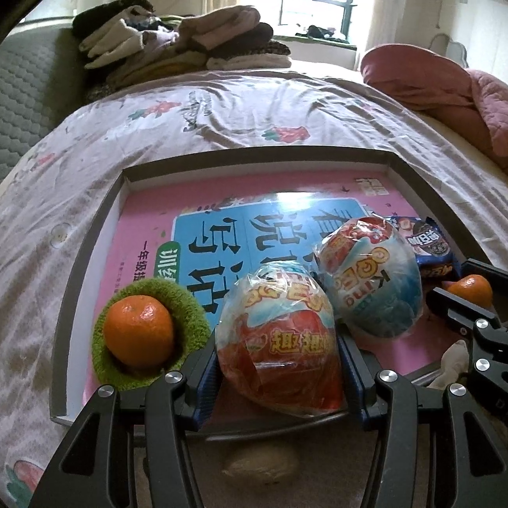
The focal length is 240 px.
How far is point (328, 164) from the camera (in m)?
0.239
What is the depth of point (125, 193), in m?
0.193
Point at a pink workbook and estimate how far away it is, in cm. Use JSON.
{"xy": [151, 219], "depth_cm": 18.5}
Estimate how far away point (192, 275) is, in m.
0.154
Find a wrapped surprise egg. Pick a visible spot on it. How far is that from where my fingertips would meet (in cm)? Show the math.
Where the fingertips would meet: at (283, 330), depth ≈ 13.1 cm
Wrapped surprise egg: at (283, 344), depth ≈ 8.1 cm
Ahead = object depth - fingertip depth = 8.1 - 13.1 = -5.0 cm
Right of the fingertips ≈ 0.0 cm
Down from the fingertips ≈ -0.8 cm
Total distance = sqrt(ahead^2 + right^2 + down^2) = sqrt((-5.0)^2 + 0.0^2 + (-0.8)^2) = 5.1 cm
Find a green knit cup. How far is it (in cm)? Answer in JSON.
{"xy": [188, 313], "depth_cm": 11.5}
